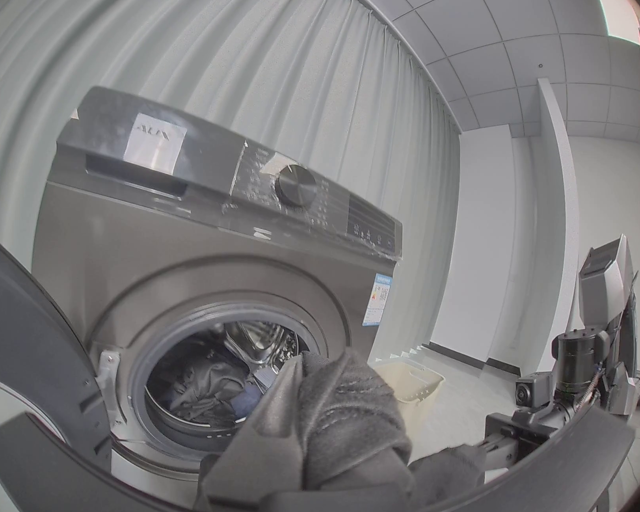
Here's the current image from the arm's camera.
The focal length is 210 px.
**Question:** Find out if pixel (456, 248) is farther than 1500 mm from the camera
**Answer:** yes

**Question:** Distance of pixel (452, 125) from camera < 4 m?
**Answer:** yes

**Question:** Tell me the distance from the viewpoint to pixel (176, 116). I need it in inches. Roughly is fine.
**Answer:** 7 in

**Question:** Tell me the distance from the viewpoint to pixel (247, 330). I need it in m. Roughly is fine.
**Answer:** 0.57 m

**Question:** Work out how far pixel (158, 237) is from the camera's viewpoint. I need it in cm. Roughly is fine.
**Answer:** 18 cm

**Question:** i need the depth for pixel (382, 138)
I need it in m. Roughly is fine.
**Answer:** 1.22 m

